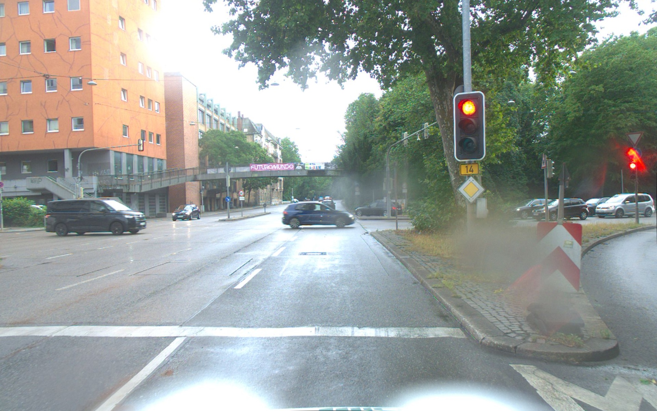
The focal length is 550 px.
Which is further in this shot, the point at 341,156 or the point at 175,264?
the point at 341,156

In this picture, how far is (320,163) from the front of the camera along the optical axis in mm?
76402

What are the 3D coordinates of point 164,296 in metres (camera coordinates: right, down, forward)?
(-2.76, 1.46, 8.98)

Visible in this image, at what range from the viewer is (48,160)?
2400 inches

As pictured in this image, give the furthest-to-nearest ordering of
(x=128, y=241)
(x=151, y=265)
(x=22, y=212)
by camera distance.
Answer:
(x=22, y=212) → (x=128, y=241) → (x=151, y=265)

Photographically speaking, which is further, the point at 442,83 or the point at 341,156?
the point at 341,156

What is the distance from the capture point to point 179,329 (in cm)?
657

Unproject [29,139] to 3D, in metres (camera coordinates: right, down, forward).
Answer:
(-31.86, -6.30, 57.93)

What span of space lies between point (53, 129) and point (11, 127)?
458 centimetres

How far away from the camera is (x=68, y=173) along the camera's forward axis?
5746 cm

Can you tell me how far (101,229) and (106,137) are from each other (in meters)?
33.8

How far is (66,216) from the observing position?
2882 centimetres

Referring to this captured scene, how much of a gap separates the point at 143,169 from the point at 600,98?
172 ft

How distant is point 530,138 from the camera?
68.1 meters

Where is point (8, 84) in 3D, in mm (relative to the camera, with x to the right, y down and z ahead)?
(-34250, -11831, 58182)

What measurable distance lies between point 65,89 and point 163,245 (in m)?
44.9

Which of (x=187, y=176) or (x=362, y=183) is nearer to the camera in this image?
(x=362, y=183)

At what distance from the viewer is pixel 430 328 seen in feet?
22.0

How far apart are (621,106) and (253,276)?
54.9 m

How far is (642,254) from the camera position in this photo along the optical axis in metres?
16.2

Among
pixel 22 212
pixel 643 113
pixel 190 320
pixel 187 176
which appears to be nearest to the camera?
pixel 190 320

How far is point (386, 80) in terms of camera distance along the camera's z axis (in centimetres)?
2300

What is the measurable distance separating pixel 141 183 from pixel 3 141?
14.7m
